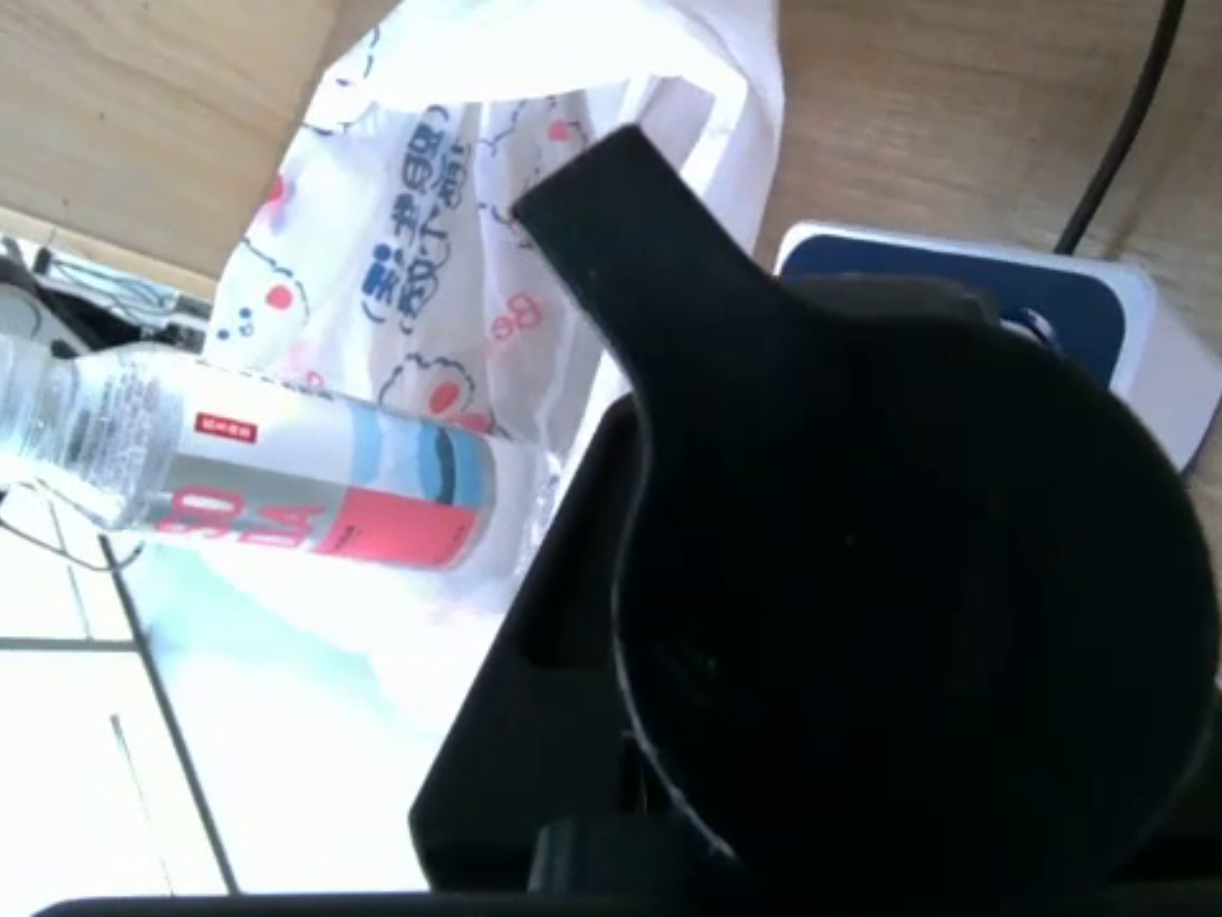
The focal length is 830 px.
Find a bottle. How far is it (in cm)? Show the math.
Location: (194, 449)
Edges: (206, 539), (251, 374)
Apparent size = sqrt((251 - 206)**2 + (539 - 374)**2) = 171 px
True size ~ 5.1 cm
Distance = focal length * true size / apparent size = 830 * 5.1 / 171 = 24.8 cm
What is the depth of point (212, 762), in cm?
209.5
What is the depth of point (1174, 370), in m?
0.17
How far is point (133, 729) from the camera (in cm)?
222.9
